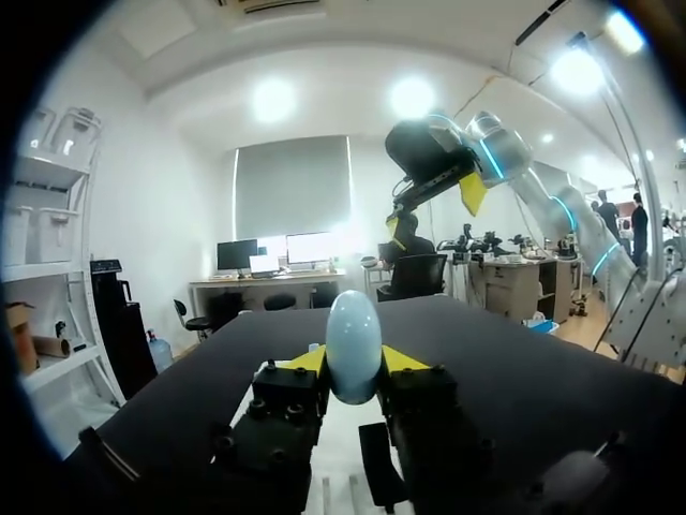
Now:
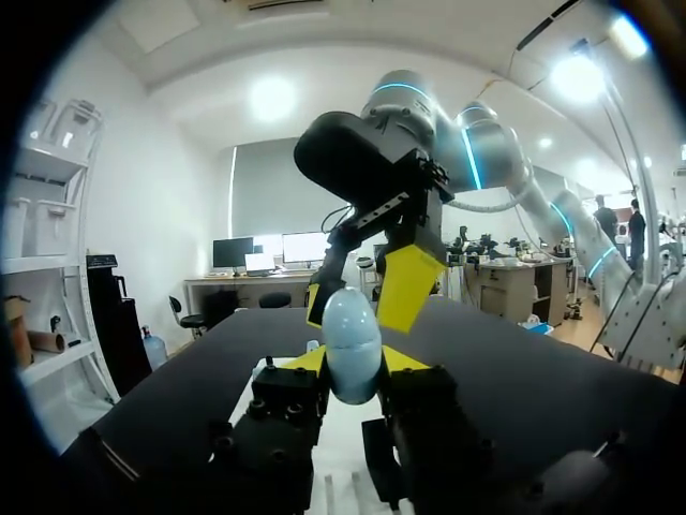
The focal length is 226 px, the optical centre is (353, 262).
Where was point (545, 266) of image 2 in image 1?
[549, 263]
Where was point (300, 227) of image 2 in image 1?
[304, 228]
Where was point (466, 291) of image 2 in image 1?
[471, 289]
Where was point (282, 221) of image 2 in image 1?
[286, 222]
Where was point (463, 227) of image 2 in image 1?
[467, 225]
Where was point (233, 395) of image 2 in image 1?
[235, 396]
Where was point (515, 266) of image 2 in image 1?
[519, 263]
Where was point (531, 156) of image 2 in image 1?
[533, 152]
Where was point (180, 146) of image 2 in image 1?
[182, 150]
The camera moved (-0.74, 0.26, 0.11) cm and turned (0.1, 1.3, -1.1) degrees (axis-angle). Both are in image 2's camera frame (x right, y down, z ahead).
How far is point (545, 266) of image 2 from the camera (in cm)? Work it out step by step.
Same point in image 1: (549, 263)
Lens distortion: too large to triangulate
Depth ~ 151.6 cm
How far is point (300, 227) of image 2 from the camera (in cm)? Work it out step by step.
Same point in image 1: (304, 228)
Lens distortion: small
With the camera's turn undone = (304, 228) rotated by (-0.1, -1.3, 1.1) degrees = (299, 227)
Parallax in x = 299 - 300 = -1 px, too small to triangulate
Depth ~ 255.0 cm
